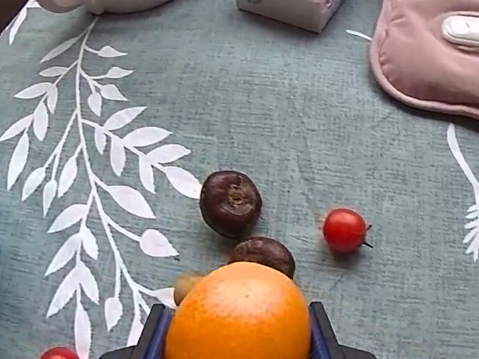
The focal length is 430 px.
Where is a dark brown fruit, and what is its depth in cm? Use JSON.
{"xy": [231, 203], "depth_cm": 27.3}
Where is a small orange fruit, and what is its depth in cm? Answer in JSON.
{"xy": [239, 335], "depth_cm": 9.4}
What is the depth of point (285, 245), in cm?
28.1
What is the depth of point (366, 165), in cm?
29.7
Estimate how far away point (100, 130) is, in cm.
34.0
